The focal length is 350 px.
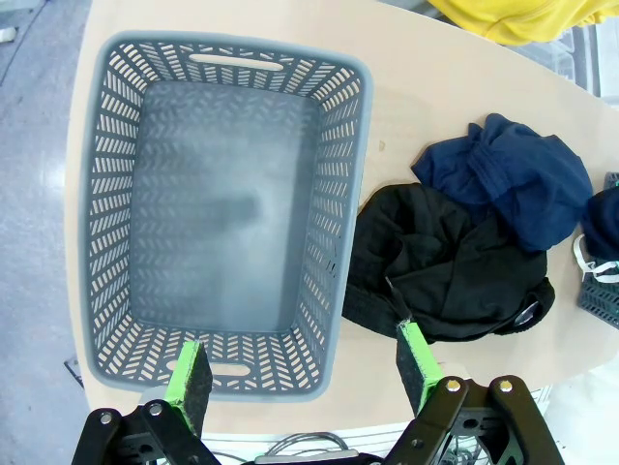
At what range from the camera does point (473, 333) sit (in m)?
0.39

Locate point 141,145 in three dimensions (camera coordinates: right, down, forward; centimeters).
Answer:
(-18.3, -9.8, 34.5)

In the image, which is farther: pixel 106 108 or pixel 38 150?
pixel 38 150

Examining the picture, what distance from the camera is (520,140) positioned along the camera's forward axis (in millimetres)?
359

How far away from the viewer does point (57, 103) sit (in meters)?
1.03

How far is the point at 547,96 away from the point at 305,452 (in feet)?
2.62

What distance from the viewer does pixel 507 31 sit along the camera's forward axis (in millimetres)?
485

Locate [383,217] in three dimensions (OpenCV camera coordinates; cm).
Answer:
(8.6, -2.1, 39.8)

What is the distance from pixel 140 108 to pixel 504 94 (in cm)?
48.0

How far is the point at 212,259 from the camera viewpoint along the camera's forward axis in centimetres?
38.5

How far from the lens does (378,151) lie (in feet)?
1.32

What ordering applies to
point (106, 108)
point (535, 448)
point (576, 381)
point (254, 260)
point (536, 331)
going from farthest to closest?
point (576, 381), point (536, 331), point (254, 260), point (106, 108), point (535, 448)

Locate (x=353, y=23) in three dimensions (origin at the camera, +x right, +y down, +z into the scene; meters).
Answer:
(0.054, -0.255, 0.367)

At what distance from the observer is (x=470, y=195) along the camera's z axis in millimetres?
401

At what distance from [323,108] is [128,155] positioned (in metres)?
0.22

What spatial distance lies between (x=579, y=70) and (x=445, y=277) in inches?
82.05

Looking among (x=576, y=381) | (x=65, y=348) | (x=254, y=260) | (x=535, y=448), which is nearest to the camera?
(x=535, y=448)

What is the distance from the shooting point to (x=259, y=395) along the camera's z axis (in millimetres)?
293

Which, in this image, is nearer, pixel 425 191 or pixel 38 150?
pixel 425 191

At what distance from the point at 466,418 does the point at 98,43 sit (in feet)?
1.52

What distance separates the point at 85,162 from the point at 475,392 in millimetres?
285

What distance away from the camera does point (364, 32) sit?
1.218ft

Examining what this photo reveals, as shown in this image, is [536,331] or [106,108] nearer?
[106,108]
